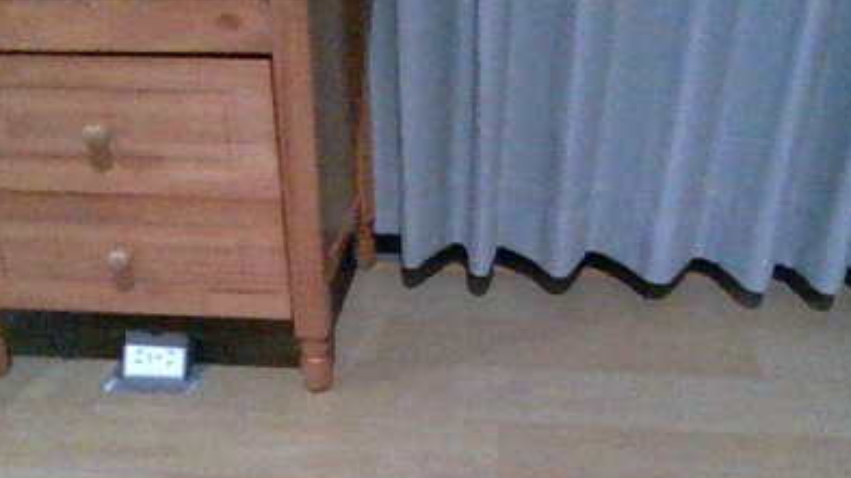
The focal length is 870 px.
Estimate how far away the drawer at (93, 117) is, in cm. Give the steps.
Actual size ≈ 14.4 cm
Edges: (92, 191), (95, 57)
Size in pixels = √((95 − 92)² + (191 − 57)²) = 134 px
Depth = focal length × actual size / size in pixels = 870 × 14.4 / 134 = 93.5 cm
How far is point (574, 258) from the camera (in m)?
1.279
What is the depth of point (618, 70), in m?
1.146
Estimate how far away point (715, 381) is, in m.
1.107
